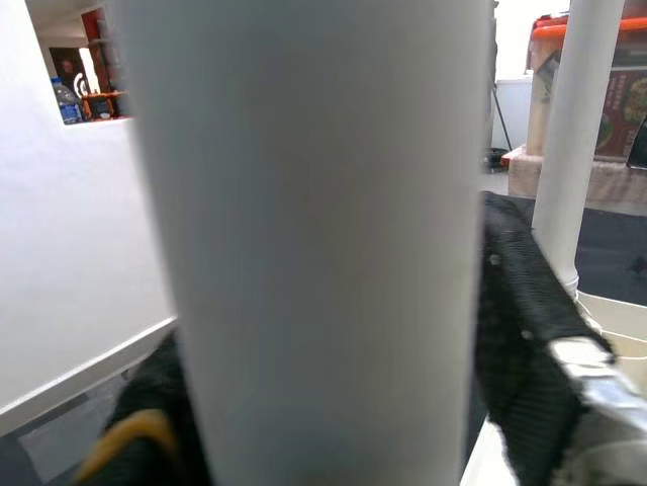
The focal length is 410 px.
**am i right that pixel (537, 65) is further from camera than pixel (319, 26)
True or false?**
true

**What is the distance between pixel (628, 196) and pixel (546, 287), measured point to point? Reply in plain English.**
That's roughly 975 millimeters.

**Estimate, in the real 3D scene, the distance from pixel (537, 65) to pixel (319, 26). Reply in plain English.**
Somewhere around 1085 millimeters.

